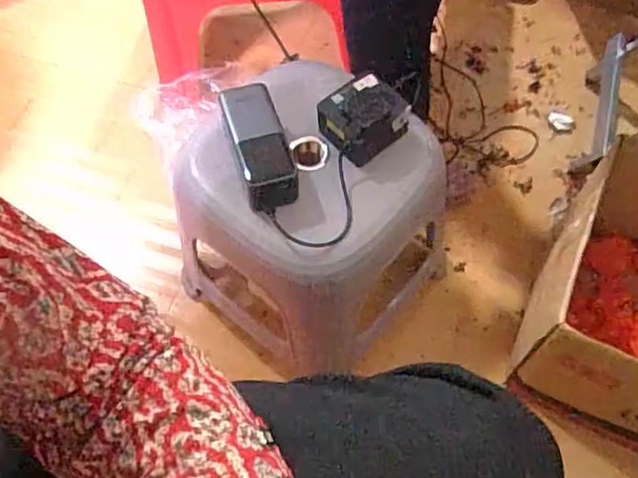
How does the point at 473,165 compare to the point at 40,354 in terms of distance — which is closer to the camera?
the point at 40,354

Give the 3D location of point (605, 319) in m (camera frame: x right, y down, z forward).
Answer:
(0.404, 0.113, 0.832)

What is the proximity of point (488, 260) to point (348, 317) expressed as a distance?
0.839 feet

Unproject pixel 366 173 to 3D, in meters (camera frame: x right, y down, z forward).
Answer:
(0.053, -0.072, 0.654)

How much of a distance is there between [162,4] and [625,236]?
0.83m

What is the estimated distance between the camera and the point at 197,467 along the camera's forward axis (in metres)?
0.28

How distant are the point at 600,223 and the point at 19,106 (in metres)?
1.07

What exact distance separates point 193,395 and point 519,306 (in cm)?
71.1

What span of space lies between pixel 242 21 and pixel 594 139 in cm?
74.0

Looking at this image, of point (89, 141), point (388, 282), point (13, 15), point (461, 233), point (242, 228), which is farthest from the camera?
point (13, 15)

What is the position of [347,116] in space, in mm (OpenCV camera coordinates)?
(31, -132, 640)

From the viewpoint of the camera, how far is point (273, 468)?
28.6 centimetres

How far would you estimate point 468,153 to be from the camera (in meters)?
1.05

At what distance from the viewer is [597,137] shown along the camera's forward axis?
104.1cm

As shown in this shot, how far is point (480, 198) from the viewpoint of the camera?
1.02 metres

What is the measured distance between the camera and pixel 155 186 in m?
1.01

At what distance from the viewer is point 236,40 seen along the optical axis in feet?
4.17

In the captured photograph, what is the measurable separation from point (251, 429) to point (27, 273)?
12.9 centimetres

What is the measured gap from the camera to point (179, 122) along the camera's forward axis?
1.05 metres

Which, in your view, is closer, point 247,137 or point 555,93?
point 247,137

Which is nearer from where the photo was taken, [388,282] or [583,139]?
[388,282]

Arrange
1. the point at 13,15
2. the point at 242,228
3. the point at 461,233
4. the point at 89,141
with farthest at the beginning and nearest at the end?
the point at 13,15 → the point at 89,141 → the point at 461,233 → the point at 242,228

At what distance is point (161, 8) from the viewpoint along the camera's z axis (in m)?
1.01
